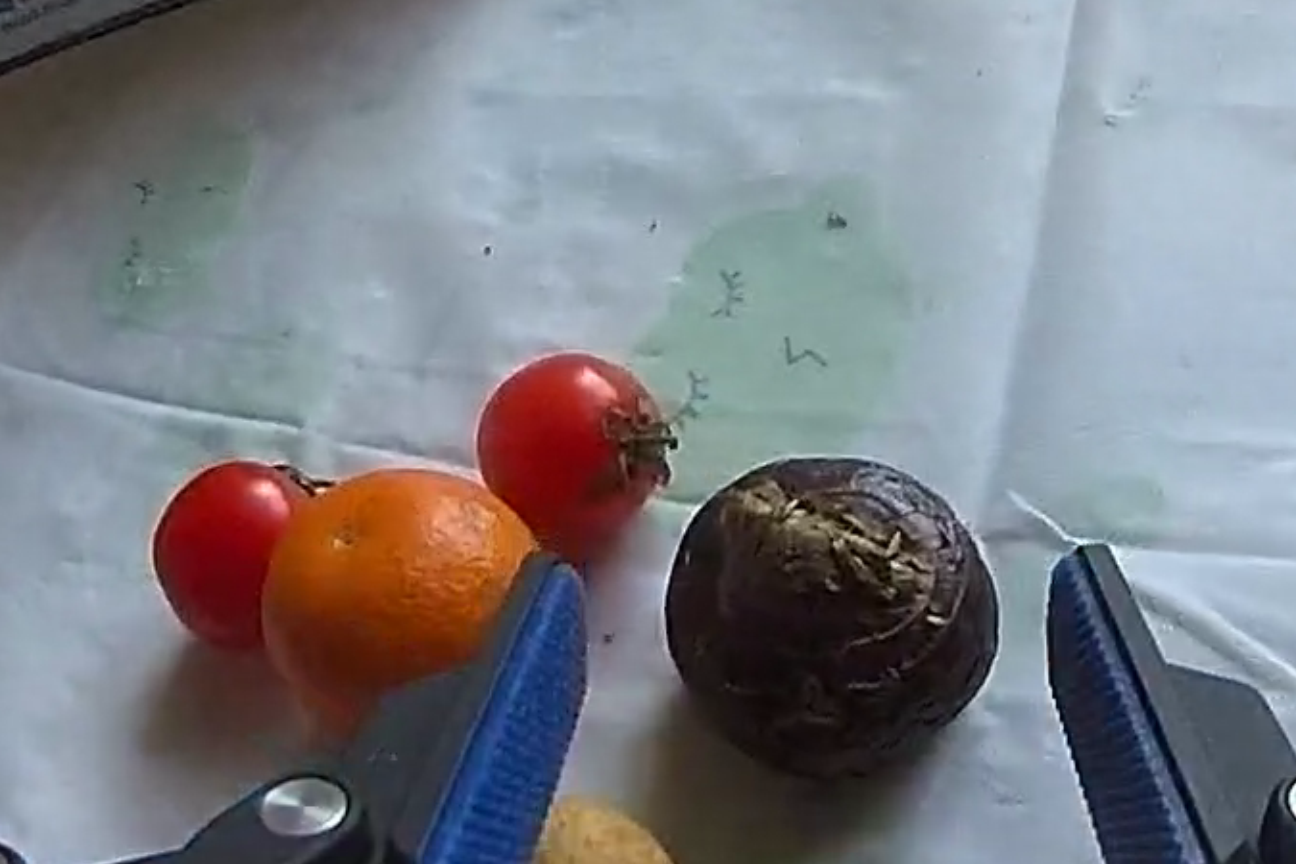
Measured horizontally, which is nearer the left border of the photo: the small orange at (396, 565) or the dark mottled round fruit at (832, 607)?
The small orange
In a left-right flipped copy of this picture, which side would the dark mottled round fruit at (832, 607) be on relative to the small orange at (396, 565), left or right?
Left
